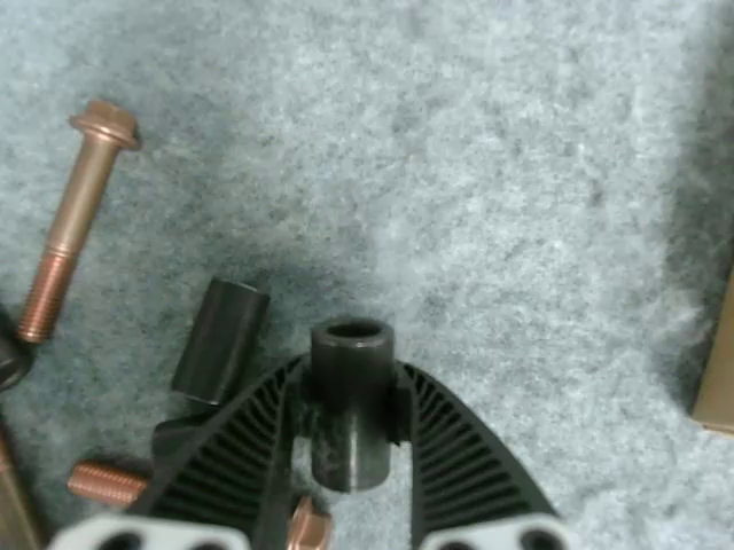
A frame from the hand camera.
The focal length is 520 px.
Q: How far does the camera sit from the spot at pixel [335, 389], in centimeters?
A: It's 11.3 cm away.
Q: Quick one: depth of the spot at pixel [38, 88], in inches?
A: Depth: 6.7 in.
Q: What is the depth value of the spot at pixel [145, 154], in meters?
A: Estimated at 0.163 m.
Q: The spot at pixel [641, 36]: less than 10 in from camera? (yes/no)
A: yes
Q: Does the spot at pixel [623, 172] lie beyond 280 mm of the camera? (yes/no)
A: no
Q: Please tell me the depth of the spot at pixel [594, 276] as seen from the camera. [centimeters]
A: Approximately 15.4 cm.
